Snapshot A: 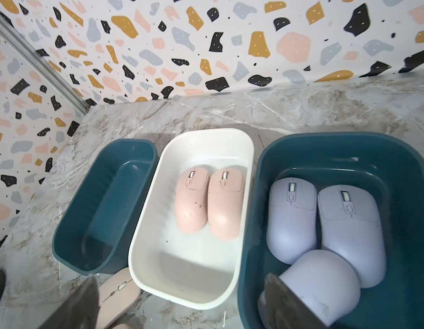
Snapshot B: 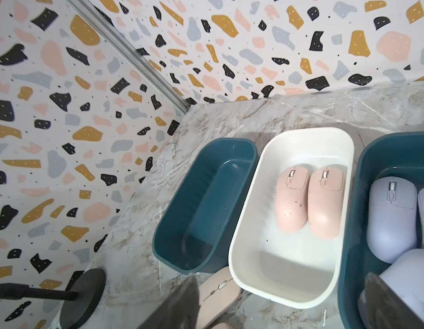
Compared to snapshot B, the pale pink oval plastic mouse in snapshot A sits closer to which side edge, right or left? left
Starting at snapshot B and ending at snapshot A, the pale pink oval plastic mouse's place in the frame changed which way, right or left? left
